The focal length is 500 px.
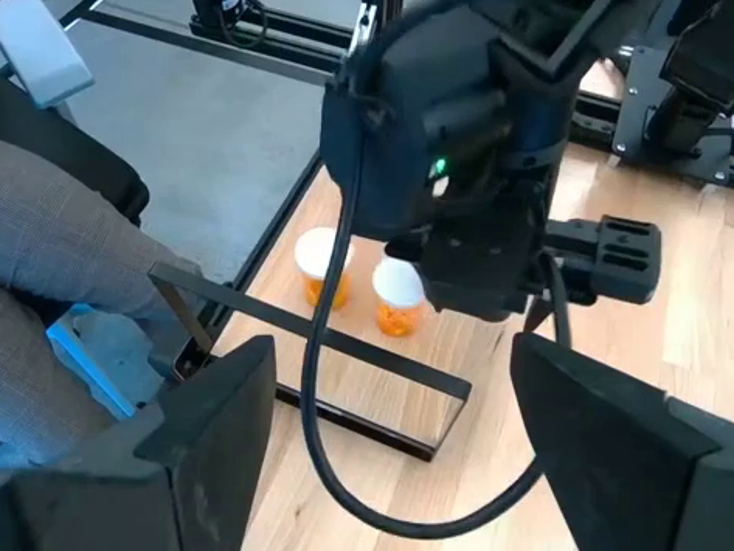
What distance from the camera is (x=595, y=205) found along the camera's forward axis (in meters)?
0.56

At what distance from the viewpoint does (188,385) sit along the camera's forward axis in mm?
78

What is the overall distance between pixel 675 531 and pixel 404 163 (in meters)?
0.16

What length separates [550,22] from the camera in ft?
0.63

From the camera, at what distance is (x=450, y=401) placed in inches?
15.97

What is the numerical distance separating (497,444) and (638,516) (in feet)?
1.24

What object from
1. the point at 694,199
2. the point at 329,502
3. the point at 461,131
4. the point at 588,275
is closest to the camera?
the point at 461,131

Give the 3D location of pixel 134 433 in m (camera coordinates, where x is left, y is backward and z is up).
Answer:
(0.030, -0.064, -0.020)

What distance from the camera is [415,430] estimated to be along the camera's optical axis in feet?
1.27

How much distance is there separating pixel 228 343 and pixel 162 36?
218.2 centimetres

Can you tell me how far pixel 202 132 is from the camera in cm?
185.6

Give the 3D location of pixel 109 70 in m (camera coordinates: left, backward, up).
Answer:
(1.082, -2.044, 0.860)

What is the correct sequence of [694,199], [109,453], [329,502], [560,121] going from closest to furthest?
[109,453], [560,121], [329,502], [694,199]

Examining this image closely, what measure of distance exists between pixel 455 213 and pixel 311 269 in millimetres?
159

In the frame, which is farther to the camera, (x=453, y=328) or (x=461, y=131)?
(x=453, y=328)

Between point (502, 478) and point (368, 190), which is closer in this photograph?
point (368, 190)

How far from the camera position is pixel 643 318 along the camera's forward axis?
19.29 inches

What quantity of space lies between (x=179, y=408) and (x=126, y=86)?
90.10 inches

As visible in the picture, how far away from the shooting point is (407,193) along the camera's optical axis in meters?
0.21

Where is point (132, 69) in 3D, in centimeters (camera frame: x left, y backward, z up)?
(98.6, -205.0, 86.7)

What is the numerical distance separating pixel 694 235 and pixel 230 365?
596 mm

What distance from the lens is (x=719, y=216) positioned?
1.821 feet
